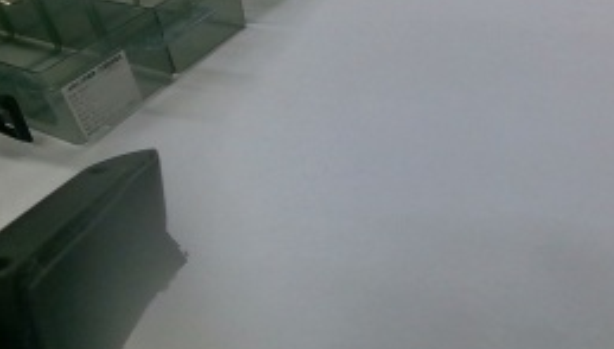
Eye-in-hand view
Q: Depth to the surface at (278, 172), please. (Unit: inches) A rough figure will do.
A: approx. 9 inches
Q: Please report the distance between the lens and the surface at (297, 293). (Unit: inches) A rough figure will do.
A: approx. 7 inches
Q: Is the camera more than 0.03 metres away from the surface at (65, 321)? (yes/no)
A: yes
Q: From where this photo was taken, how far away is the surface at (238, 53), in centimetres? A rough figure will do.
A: approx. 29 centimetres
